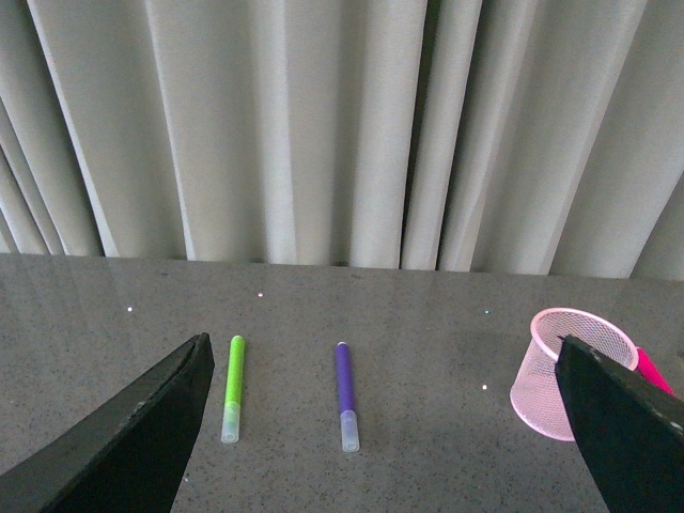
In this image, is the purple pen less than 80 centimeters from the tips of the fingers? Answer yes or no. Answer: yes
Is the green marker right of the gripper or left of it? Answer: left
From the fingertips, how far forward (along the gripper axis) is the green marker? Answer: 24.1 centimeters
